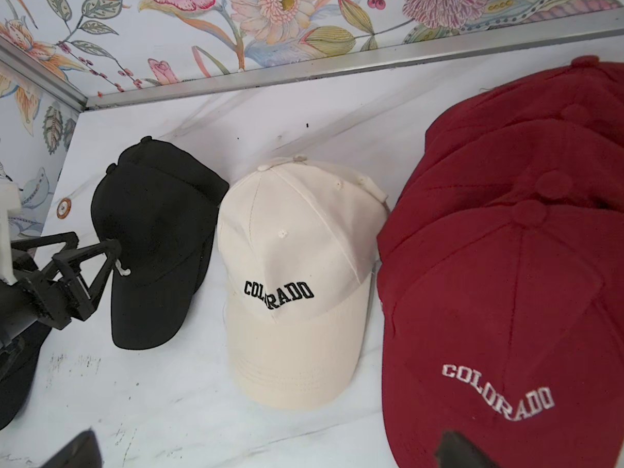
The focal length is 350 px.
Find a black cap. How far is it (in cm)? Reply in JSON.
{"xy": [160, 194], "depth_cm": 45.5}
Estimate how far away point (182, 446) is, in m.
0.426
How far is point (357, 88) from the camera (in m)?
0.423
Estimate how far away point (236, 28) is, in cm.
48.0
